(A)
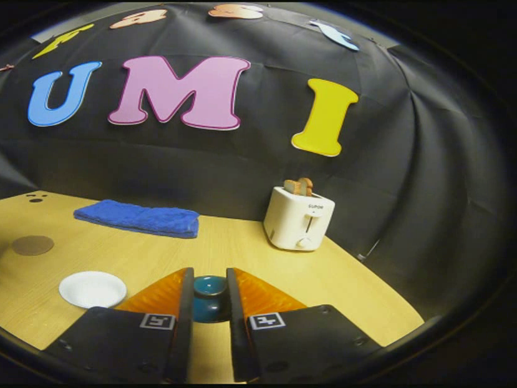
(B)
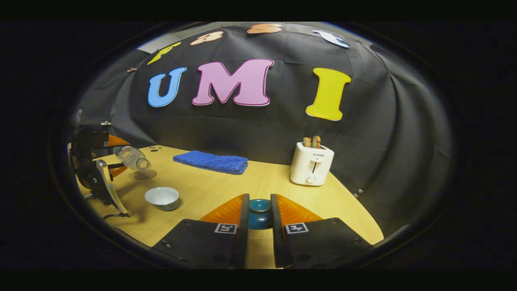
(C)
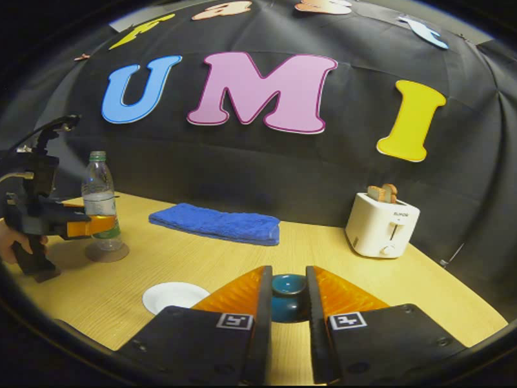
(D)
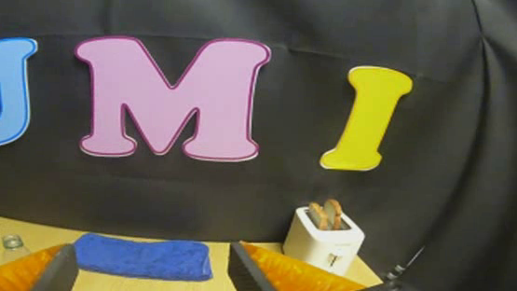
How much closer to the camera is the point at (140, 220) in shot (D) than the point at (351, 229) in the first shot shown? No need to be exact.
115 millimeters
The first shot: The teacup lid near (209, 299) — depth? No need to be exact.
roughly 104 millimeters
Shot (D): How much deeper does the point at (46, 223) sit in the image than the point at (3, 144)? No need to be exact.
roughly 107 millimeters
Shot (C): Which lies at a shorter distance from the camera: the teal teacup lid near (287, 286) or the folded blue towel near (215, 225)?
the teal teacup lid
